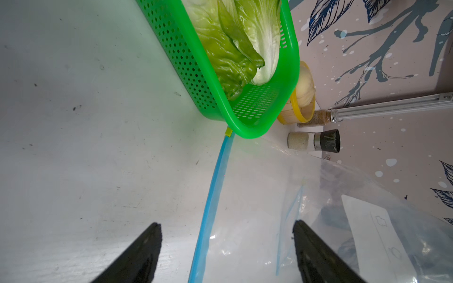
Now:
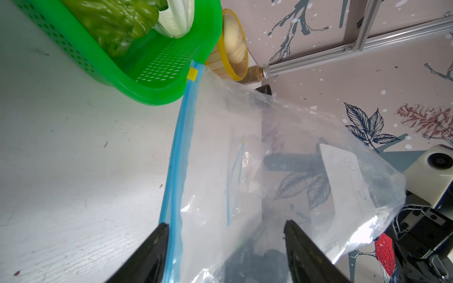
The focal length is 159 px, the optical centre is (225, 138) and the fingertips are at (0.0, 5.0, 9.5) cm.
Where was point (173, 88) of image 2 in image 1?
[258, 126]
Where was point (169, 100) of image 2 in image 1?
[255, 135]
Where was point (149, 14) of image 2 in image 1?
[251, 71]
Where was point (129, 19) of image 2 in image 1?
[241, 76]
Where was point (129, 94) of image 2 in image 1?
[233, 127]
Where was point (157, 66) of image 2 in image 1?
[243, 106]
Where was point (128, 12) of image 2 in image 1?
[242, 71]
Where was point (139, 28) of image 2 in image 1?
[243, 81]
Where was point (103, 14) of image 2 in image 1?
[228, 73]
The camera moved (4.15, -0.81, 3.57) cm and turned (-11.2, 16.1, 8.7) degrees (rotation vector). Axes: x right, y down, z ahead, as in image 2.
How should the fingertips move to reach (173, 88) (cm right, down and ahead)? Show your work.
Same point in image 1: (258, 126)
Lens distortion: small
Without the rotation = (258, 126) rotated by (11.2, -16.1, -8.7) degrees = (209, 93)
Disparity in x = 209 − 173 = 36 px
Pixels from centre = 209 − 225 = -16 px
Depth = (focal length × move right − pixels from centre × move ahead) / disparity = (159 × 4.15 − (-16) × 3.57) / 36 = (659.85 − (-57.12)) / 36 = 716.97 / 36 = 19.9 cm
Right of the camera ≈ -6.5 cm
Down from the camera ≈ -5.8 cm
Offset = (right, down, depth) − fingertips = (-6.5, -5.8, 19.9) − (0.0, 5.0, 9.5) = (-6.5, -10.8, 10.4) cm
Would closing now pinch that exact spot? no
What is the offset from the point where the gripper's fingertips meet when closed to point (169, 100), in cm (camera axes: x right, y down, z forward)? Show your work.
Same point in image 1: (255, 135)
Lens distortion: small
Without the rotation = (255, 135) rotated by (11.2, -16.1, -8.7) degrees = (207, 102)
Disparity in x = 207 − 169 = 38 px
Pixels from centre = 207 − 225 = -18 px
Depth = (focal length × move right − pixels from centre × move ahead) / disparity = (159 × 4.15 − (-18) × 3.57) / 38 = (659.85 − (-64.26)) / 38 = 724.11 / 38 = 19.1 cm
Right of the camera ≈ -6.7 cm
Down from the camera ≈ -4.3 cm
Offset = (right, down, depth) − fingertips = (-6.7, -4.3, 19.1) − (0.0, 5.0, 9.5) = (-6.7, -9.3, 9.6) cm
Would closing now pinch that exact spot? no
